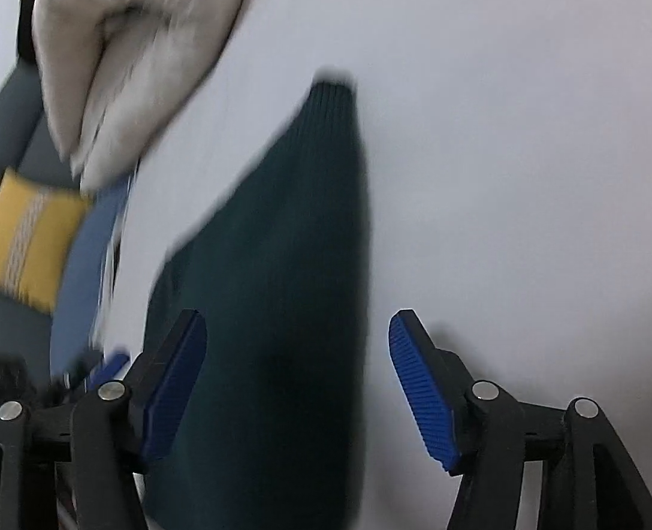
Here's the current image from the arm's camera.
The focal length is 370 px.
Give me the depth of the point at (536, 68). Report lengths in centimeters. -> About 9 cm
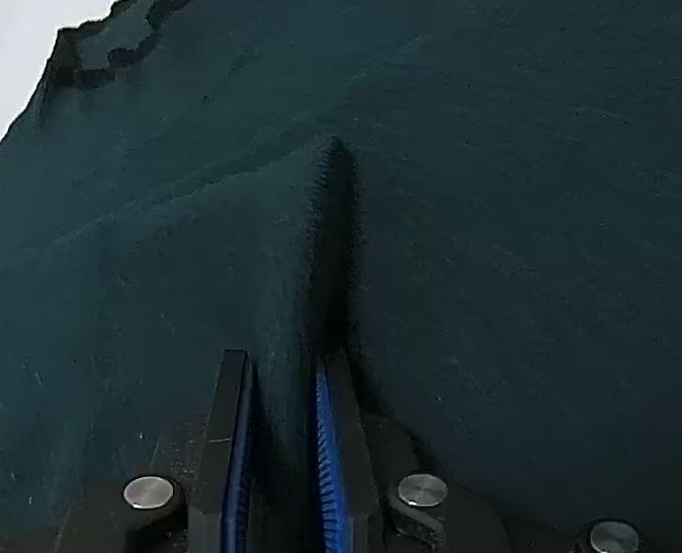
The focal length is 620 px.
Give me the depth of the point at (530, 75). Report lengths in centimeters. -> About 11 cm
